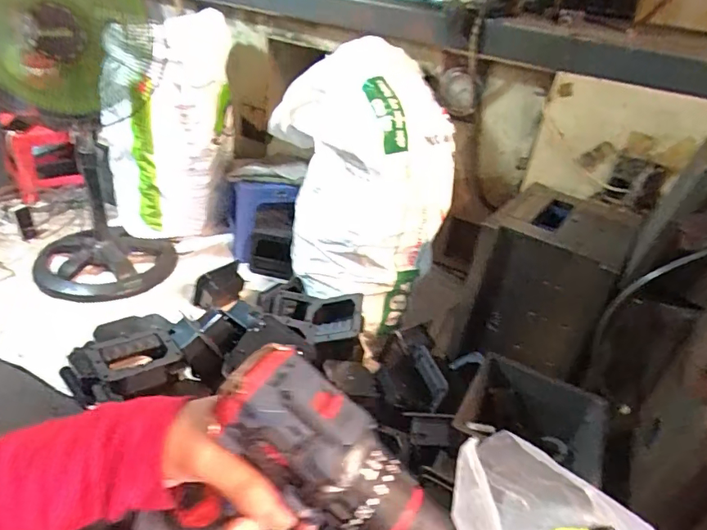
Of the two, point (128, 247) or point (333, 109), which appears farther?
point (128, 247)

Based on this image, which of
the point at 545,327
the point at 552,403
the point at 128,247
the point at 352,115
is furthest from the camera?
the point at 128,247

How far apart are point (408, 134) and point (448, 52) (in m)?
0.333

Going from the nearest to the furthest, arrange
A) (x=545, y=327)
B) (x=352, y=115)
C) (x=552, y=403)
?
(x=552, y=403) → (x=545, y=327) → (x=352, y=115)

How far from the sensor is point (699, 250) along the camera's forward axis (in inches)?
33.26

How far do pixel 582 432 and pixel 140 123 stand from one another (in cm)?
146.3

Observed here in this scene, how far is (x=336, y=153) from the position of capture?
1.212 meters

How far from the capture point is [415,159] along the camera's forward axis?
48.60 inches

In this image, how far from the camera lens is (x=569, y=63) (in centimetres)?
119.3

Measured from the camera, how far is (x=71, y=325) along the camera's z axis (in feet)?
4.220

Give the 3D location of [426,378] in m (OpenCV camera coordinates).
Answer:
(0.166, 0.257, 1.090)

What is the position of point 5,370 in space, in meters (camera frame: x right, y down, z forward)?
(-0.817, 0.249, 1.128)

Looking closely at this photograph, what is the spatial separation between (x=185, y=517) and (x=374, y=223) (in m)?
0.922

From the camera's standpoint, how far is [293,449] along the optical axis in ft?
0.830

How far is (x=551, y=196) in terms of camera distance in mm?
1171

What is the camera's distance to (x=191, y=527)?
0.320 meters

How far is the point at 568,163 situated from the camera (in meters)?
1.244

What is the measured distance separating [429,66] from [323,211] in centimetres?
53.9

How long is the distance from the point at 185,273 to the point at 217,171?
37.0 cm

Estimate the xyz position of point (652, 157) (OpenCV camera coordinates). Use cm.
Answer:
(69.7, -25.1, 112.1)

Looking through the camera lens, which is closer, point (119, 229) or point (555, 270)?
point (555, 270)

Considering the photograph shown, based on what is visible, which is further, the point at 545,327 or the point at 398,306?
the point at 398,306

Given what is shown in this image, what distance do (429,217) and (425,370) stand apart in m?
0.369
